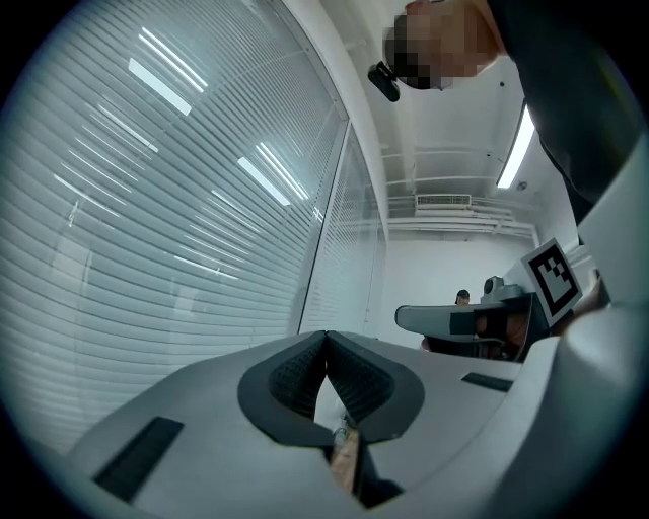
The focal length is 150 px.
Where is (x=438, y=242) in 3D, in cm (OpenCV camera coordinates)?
(204.4, -28.7, 236.3)

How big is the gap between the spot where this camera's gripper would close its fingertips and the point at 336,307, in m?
0.656

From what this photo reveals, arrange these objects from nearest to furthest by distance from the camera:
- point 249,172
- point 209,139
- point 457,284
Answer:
point 209,139 → point 249,172 → point 457,284

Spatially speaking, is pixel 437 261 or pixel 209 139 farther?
pixel 437 261

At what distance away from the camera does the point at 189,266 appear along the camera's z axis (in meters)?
0.214

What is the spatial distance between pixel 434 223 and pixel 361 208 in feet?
6.276

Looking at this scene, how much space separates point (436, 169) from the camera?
1.889 m

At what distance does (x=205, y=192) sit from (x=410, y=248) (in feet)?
9.367

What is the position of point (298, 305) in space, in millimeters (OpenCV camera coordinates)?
(-83, 153, 483)

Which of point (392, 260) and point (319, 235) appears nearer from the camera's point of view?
point (319, 235)

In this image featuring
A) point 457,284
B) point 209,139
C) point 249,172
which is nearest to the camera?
point 209,139

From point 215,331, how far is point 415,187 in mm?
3018

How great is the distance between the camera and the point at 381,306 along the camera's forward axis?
2.260 meters

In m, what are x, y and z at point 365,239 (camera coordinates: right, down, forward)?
(0.325, -0.150, 1.174)

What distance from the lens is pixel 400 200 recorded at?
8.232 feet

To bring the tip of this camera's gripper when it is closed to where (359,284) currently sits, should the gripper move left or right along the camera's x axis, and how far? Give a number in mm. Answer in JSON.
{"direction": "right", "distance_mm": 244}

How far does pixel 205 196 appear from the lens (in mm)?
228

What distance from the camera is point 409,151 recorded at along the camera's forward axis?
173.6cm

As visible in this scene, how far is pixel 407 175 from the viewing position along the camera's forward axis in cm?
206.9

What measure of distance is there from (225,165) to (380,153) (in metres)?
2.344

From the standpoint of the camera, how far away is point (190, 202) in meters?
0.206

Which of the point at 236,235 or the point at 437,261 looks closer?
the point at 236,235

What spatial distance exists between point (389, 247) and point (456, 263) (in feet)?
3.985

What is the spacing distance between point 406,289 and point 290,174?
2433mm

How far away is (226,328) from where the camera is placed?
0.904 ft

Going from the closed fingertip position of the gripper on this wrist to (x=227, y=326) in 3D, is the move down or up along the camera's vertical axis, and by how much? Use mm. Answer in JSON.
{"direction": "down", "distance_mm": 91}

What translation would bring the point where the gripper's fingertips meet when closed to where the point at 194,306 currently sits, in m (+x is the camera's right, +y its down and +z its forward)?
(-0.242, 0.033, 0.111)
